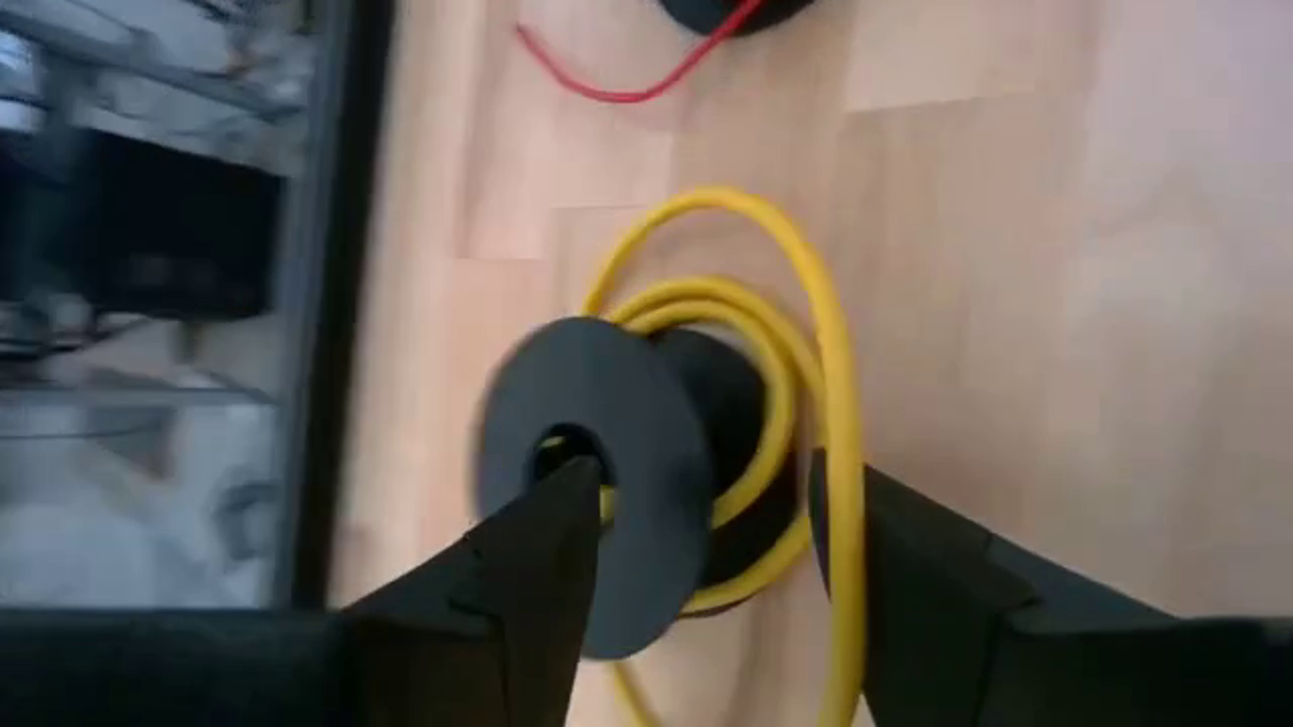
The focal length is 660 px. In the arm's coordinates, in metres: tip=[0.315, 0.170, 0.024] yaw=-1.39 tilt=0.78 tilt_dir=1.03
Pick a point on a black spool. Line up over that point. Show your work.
Black spool: pixel (649, 404)
Spot straight below the gripper: (780, 479)
Offset right in the picture ≈ -0.017 m
Offset up in the picture ≈ 0.014 m
Picture right, in the arm's axes = (cos(yaw), sin(yaw)) = (cos(-1.39), sin(-1.39)) = (0.180, -0.984)
Picture up, in the arm's axes = (-sin(yaw), cos(yaw)) = (0.984, 0.180)
Move = offset right * picture right + offset up * picture up = -0.017 * (0.180, -0.984) + 0.014 * (0.984, 0.180) = (0.011, 0.019) m
New position = tip + move = (0.315, 0.170) + (0.011, 0.019) = (0.326, 0.189) m
Distance to move = sqrt(0.011^2 + 0.019^2) = 0.022 m
Lined up before the move (within 0.02 m)? 0.022 >= 0.02, so no
